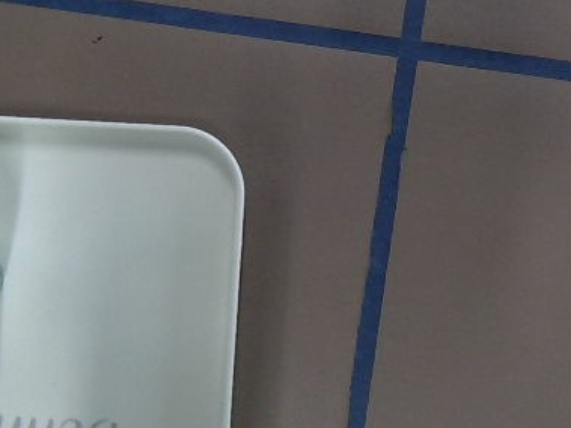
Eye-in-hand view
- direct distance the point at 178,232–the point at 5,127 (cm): 10.3
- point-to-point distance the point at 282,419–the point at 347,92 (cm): 16.9
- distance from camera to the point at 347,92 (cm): 35.5
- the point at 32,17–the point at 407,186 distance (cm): 21.2
